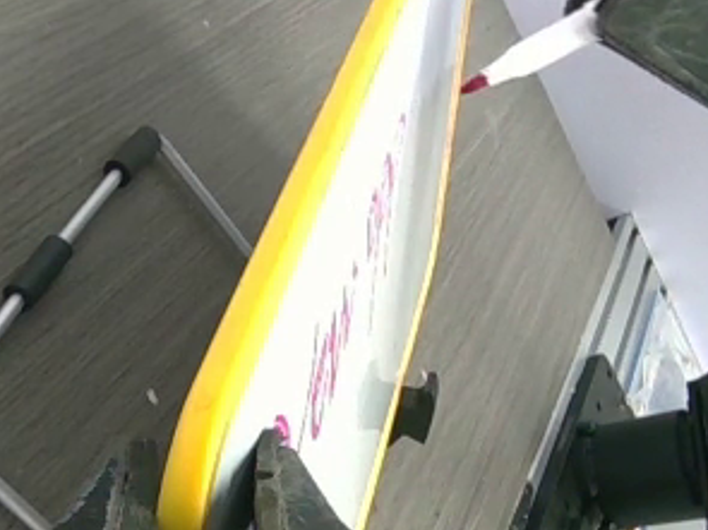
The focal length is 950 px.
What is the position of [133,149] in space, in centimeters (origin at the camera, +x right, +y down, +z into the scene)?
(-8.0, -4.2, 33.7)

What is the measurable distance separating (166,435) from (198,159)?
0.117 metres

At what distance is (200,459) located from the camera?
0.377 feet

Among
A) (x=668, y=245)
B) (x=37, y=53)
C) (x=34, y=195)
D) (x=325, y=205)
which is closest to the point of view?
(x=325, y=205)

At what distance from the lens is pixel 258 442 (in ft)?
0.447

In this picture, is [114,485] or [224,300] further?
[224,300]

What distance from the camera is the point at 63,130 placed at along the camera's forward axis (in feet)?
1.036

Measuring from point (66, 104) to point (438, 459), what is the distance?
243 mm

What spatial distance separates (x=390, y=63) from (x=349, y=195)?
3.5 centimetres

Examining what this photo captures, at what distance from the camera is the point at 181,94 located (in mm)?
376

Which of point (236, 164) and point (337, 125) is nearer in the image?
point (337, 125)

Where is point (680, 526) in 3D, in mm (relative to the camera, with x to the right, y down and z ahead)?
(203, 165, 611)

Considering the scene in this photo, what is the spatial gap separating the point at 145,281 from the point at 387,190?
0.121 m

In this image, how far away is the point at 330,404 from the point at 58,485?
105mm

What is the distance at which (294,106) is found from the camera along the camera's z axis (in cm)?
44.4

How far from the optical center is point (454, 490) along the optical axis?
1.499 ft

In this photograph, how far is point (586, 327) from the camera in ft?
2.202

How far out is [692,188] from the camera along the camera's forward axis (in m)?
0.783

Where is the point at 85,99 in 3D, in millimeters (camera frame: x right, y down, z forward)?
(-95, -59, 330)

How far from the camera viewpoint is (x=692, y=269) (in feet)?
2.691

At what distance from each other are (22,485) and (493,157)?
1.421 ft

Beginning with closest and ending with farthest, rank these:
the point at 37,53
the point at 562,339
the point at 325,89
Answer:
the point at 37,53
the point at 325,89
the point at 562,339

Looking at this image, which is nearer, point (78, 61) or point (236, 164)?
point (78, 61)
